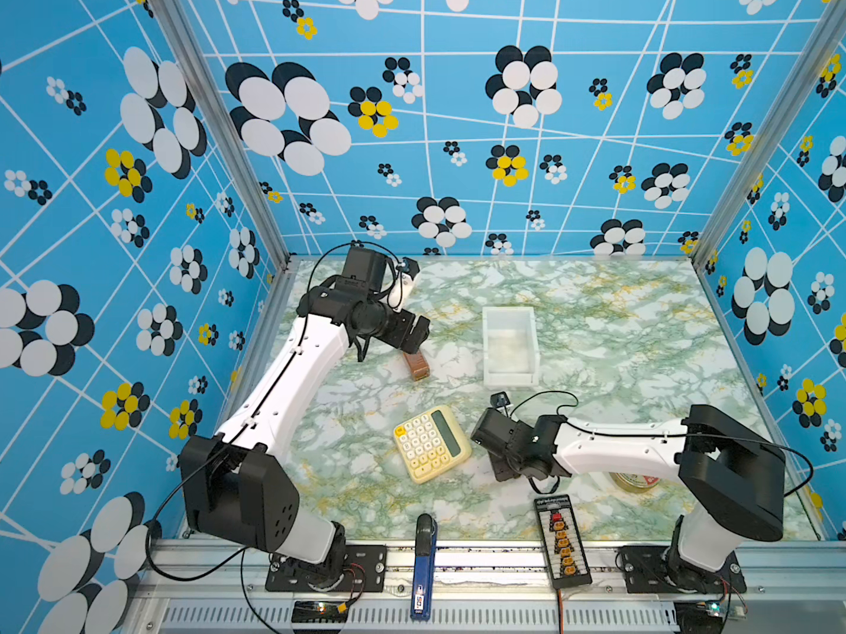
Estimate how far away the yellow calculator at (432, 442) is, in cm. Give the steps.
Edges: (418, 415), (446, 470)
Physical size ~ 12.2 cm
Size in pixels = sqrt((446 - 418)**2 + (470 - 415)**2) = 62 px
Focal length ~ 440 px
Depth = focal length * physical size / size in pixels = 440 * 12.2 / 62 = 86.6 cm
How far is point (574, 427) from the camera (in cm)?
59.7
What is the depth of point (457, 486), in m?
0.843
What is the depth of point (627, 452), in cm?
52.0
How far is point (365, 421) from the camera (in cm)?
92.6
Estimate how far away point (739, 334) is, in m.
1.087
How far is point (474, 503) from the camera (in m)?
0.823
